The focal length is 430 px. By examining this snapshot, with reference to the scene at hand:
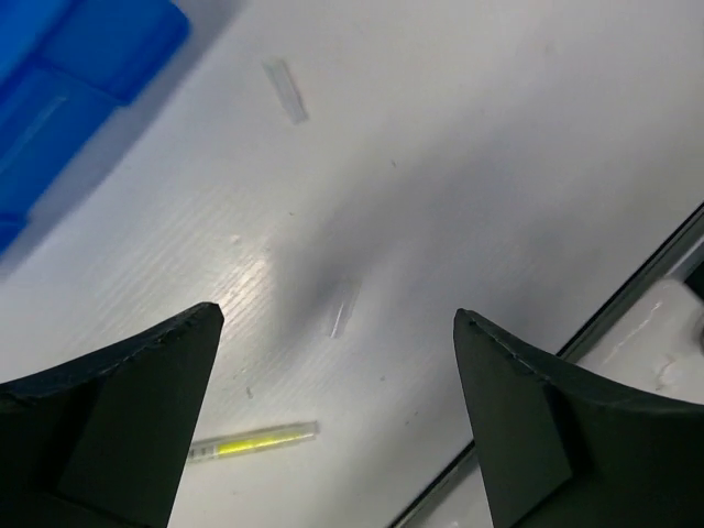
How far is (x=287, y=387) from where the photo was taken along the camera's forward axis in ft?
0.774

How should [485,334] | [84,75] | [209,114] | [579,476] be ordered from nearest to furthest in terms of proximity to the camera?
[579,476], [485,334], [84,75], [209,114]

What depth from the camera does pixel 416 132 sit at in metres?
0.228

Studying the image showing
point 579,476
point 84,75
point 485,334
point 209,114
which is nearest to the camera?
point 579,476

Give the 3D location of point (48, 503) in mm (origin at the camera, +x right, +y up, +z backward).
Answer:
(-50, -39, -71)

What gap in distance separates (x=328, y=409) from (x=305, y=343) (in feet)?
0.128

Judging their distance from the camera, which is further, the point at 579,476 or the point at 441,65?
the point at 441,65

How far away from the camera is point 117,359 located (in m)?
0.093

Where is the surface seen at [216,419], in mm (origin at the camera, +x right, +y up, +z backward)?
(-75, -84, -237)

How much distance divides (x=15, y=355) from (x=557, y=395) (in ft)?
0.887

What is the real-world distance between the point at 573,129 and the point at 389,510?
0.765 feet

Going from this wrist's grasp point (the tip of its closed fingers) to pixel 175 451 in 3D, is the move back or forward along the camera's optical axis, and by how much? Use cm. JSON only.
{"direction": "back", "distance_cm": 3.4}

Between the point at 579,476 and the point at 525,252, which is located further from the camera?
the point at 525,252

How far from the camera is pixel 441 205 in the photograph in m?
0.231

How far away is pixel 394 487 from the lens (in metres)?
0.241

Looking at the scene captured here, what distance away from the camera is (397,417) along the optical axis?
0.782 ft

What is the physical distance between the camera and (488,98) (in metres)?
0.228

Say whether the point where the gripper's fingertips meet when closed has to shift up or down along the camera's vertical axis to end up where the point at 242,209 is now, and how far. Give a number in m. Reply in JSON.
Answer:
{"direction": "up", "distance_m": 0.048}

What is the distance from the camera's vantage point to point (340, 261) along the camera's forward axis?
0.761 ft

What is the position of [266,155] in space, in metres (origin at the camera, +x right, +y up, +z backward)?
(-0.045, 0.059, -0.228)

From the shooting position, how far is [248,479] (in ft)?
0.784

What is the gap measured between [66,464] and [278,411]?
17.2 cm

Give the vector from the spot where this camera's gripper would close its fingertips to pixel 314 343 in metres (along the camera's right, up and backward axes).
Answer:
(-0.015, -0.025, -0.085)

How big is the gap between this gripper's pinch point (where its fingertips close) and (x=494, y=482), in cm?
7.0

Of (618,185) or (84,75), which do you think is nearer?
(84,75)

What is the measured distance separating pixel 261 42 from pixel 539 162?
160 millimetres

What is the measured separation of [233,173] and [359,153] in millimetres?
67
